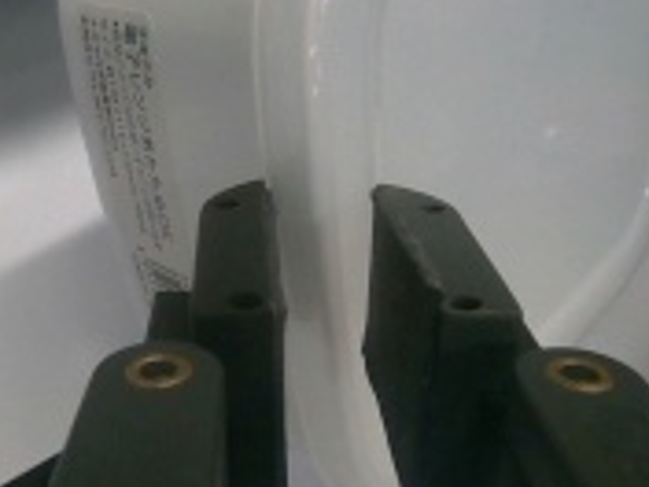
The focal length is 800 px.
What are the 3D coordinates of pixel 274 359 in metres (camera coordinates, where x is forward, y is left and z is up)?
(0.082, 0.005, -0.012)

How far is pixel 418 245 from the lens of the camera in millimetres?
94

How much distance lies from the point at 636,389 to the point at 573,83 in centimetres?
11.4

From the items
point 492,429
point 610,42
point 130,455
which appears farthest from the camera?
point 610,42

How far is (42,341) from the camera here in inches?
6.58

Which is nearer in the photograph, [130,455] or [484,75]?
[130,455]

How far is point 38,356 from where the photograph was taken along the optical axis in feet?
0.541

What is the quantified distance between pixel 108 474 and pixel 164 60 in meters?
0.084

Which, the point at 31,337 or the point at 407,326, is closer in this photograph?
the point at 407,326

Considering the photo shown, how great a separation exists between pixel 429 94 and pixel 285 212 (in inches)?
1.78

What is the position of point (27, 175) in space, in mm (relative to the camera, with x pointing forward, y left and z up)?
(187, 71, 16)

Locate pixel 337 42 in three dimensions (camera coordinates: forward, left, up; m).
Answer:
(0.104, -0.001, 0.026)

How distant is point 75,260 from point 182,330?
0.336ft

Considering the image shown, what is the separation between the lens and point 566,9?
0.540 ft

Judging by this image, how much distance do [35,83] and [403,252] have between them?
0.144m

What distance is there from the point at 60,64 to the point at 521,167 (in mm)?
122

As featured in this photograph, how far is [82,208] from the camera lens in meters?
0.190

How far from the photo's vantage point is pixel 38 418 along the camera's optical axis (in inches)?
6.22

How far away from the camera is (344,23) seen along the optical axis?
0.105 metres

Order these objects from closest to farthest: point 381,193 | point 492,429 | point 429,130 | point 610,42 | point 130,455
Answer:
point 130,455 < point 492,429 < point 381,193 < point 429,130 < point 610,42

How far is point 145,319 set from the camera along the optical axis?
17.8 cm

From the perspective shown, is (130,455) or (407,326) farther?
(407,326)

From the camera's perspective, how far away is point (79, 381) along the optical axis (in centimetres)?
16.6
